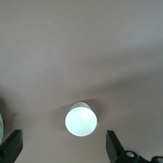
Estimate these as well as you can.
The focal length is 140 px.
- is the camera less than 700 mm away from the table at pixel column 63, row 149
True or false?
- True
- The point at column 1, row 88 is less than 700 mm from camera, true? True or false?
- True
- Determine whether the point at column 108, row 51 is positioned at a distance of less than 1000 mm from the camera. True or false?
- True
- What depth does the camera see the point at column 73, row 50 at? Tell me briefly.
- Roughly 406 mm.
- Checking: how far is the point at column 126, row 97 from my camera right now? Tell me briefly.
- Close to 429 mm.
- Checking: how far is the point at column 37, row 138 from my camera right now? Tell me briefly.
- I'd say 439 mm.
- Give an estimate of the distance between the point at column 37, row 138 and the table at pixel column 63, row 149. Tell me briefly.
- About 89 mm.
